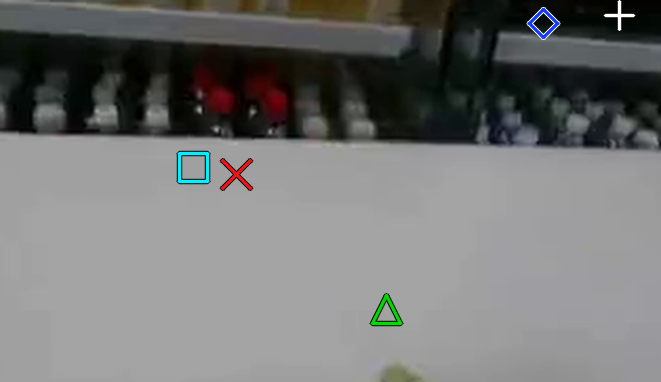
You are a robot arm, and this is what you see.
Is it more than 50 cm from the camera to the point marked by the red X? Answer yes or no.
no

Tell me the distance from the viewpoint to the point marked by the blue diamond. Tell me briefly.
101.4 cm or so.

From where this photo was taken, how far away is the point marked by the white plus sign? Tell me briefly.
The camera is 103.9 cm from the point marked by the white plus sign.

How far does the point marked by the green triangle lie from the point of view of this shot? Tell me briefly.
It's 31.6 cm away.

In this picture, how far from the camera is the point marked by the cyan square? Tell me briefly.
That's 40.8 cm.

